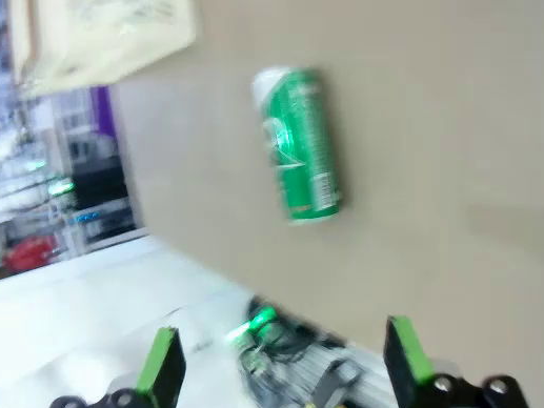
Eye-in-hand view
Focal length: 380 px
* **point (52, 366) depth estimate (m):** 0.53
* **point (362, 36) depth estimate (m):** 0.29
* **point (166, 81) depth estimate (m):** 0.57
* **point (202, 176) depth estimate (m):** 0.56
* **point (291, 210) depth estimate (m):** 0.36
* **point (199, 315) depth estimate (m):** 0.71
